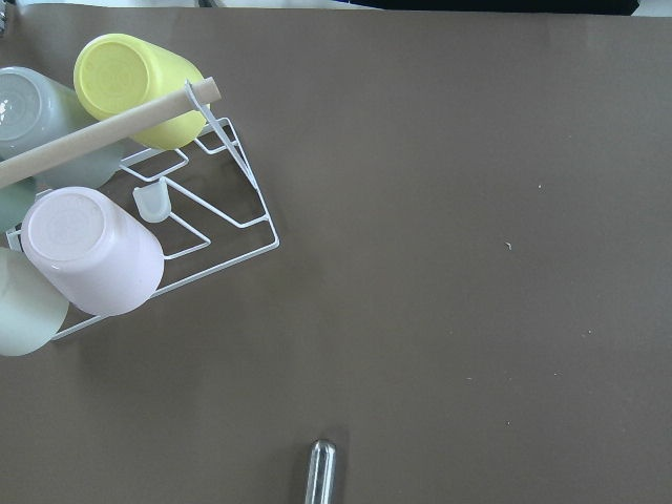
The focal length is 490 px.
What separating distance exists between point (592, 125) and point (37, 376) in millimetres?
558

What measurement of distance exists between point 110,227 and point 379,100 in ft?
0.923

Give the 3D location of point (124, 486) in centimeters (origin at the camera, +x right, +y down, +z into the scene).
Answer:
(-18.1, 19.8, 41.6)

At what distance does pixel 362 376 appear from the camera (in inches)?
16.83

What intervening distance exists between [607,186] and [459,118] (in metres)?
0.150

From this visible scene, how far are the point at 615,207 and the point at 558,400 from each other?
18.3cm

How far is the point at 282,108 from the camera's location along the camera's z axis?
46.9 cm

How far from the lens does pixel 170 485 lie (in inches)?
16.37

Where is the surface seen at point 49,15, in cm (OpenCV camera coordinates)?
(-29.0, -24.3, 49.1)

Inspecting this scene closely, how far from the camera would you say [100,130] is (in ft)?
0.934

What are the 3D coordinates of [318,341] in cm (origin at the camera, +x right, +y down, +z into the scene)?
(-1.6, 7.7, 43.3)

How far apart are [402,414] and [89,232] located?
285 millimetres

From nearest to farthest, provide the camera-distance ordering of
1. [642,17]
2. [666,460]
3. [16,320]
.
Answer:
[16,320], [666,460], [642,17]

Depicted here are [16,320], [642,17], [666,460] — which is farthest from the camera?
[642,17]

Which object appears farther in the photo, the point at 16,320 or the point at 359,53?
the point at 359,53

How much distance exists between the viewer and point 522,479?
41.1cm

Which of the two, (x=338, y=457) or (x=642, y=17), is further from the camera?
(x=642, y=17)

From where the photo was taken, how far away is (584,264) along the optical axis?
0.439 m

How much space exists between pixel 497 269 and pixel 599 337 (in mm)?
105

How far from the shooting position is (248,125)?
46.7cm

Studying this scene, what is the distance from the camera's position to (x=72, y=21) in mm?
489

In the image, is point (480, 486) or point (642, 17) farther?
point (642, 17)

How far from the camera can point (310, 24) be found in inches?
19.01
